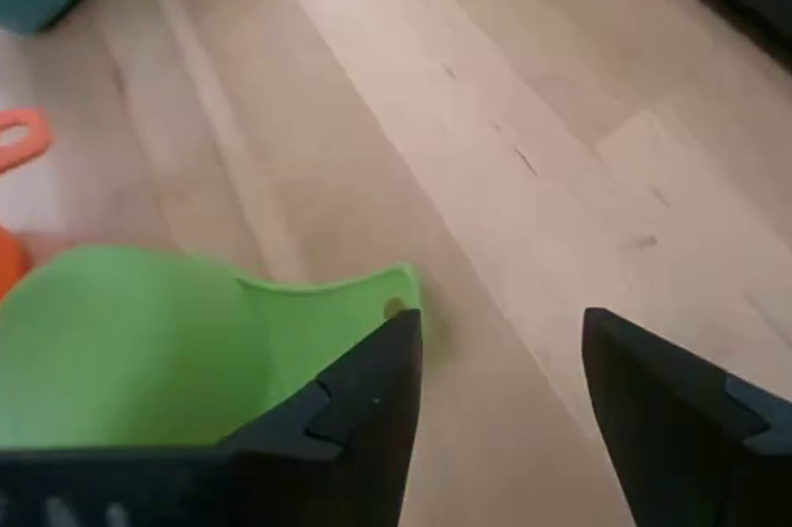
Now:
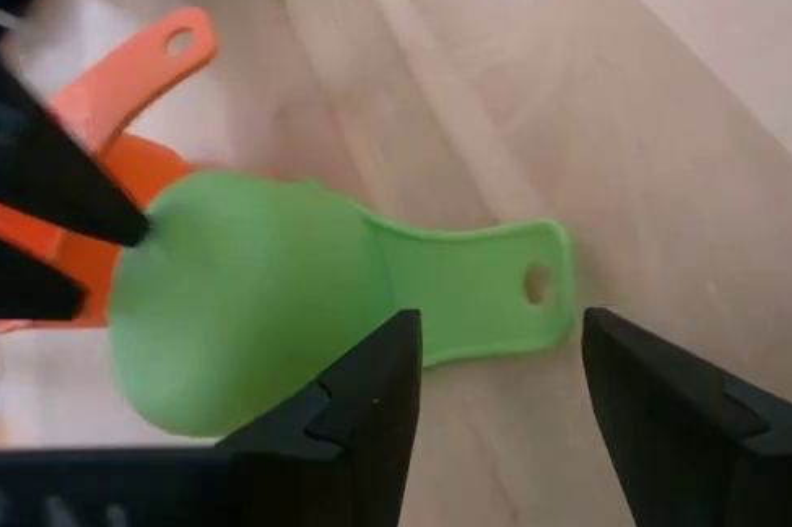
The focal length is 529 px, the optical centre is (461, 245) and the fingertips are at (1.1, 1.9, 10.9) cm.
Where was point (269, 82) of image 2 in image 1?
[104, 167]
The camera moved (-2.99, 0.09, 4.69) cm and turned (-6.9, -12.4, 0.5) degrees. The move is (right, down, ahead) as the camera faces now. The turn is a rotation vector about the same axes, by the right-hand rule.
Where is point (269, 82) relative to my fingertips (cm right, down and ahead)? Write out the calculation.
In image 1: (104, 167)
Lens distortion: small
With the camera's turn undone = (104, 167) rotated by (6.9, 12.4, -0.5) degrees = (245, 115)
Shift in y = 115 − 82 = 33 px
Pixels from centre = 115 − 245 = -130 px
Depth = (focal length × move down − pixels from centre × move ahead) / shift = (529 × 0.09 − (-130) × 4.69) / 33 = (47.61 − (-609.7)) / 33 = 657.31 / 33 = 19.9 cm
Right of the camera = (x − centre x) × depth / focal length = (269 − 461) × 19.9 / 529 = -7.2 cm
Down from the camera = (y − centre y) × depth / focal length = (82 − 245) × 19.9 / 529 = -6.1 cm
Offset = (right, down, depth) − fingertips = (-7.2, -6.1, 19.9) − (1.1, 1.9, 10.9) = (-8.3, -8.0, 9.0) cm
Between the fingers? no
